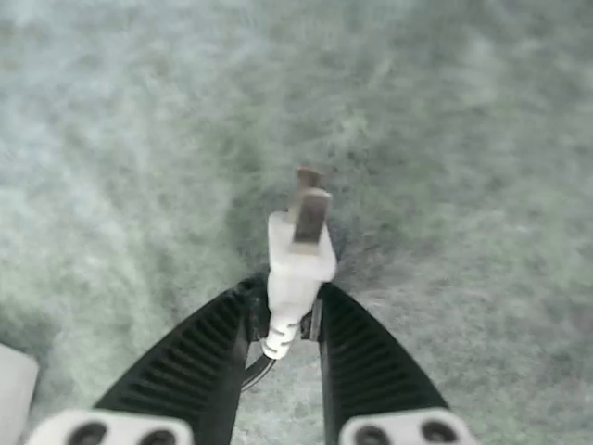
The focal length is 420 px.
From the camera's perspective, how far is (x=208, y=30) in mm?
89

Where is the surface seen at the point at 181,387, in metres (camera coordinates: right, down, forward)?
(-0.025, 0.033, 0.085)

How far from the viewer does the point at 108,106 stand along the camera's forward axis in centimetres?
9.7

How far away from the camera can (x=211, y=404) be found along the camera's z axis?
82mm

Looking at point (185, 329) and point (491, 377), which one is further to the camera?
point (491, 377)

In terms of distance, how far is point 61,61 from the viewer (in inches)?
3.68

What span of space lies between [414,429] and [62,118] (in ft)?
0.332

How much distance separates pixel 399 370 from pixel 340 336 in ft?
0.054

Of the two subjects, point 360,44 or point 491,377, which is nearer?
point 360,44

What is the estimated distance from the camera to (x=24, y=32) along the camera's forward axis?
0.091m

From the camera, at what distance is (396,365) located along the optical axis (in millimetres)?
92

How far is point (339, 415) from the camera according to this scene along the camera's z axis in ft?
0.266

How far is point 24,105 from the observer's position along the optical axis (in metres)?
0.098

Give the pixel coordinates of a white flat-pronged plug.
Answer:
(298, 255)

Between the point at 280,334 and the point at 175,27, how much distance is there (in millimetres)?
79

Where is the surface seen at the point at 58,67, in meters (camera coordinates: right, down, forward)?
(-0.055, -0.035, 0.094)
